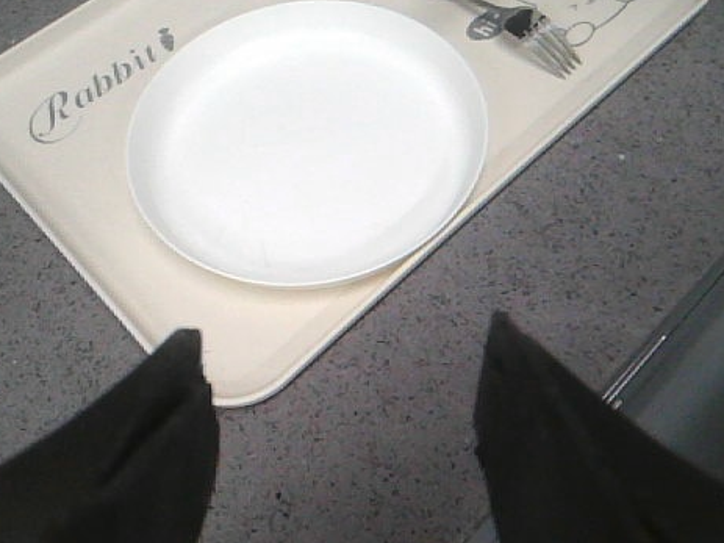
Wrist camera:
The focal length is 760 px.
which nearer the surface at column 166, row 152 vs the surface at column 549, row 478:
The surface at column 549, row 478.
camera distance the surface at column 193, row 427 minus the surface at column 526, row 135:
-29 centimetres.
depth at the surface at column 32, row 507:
7 centimetres.
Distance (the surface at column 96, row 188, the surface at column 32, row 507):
35 centimetres.
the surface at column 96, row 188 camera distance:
40 centimetres.
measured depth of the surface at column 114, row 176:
40 centimetres.
